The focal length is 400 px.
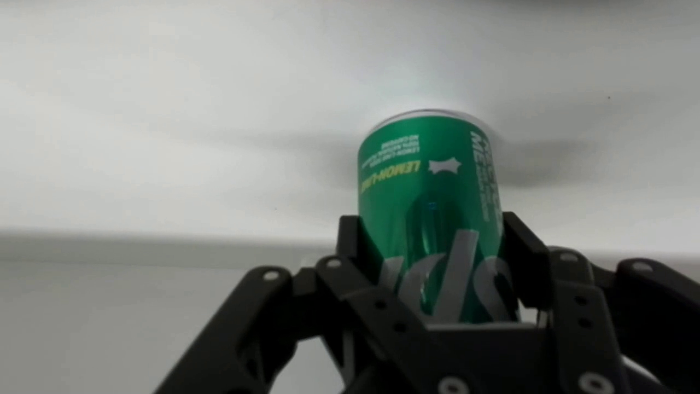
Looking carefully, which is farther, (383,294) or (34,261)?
(34,261)

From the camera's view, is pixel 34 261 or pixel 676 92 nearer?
pixel 676 92

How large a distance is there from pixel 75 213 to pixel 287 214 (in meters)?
0.139

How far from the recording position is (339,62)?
0.139m

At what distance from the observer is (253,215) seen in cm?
25.1

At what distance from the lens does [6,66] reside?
14.5 cm

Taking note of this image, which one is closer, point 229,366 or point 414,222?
point 229,366

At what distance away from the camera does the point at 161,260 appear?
343 mm

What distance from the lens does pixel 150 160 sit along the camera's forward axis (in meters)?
0.198

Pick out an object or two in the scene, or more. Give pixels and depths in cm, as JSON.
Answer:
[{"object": "green can", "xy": [429, 192], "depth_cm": 13.9}]

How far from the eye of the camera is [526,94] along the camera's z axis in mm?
150

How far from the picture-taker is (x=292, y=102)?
15.7cm

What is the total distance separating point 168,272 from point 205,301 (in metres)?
0.045

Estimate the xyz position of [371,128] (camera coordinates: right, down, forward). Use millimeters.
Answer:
(8, -27, 170)

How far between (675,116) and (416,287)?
12.6 cm

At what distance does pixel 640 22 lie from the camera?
12.2cm

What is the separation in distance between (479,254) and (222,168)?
5.21 inches

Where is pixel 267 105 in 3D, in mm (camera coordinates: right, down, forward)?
(-34, -35, 159)
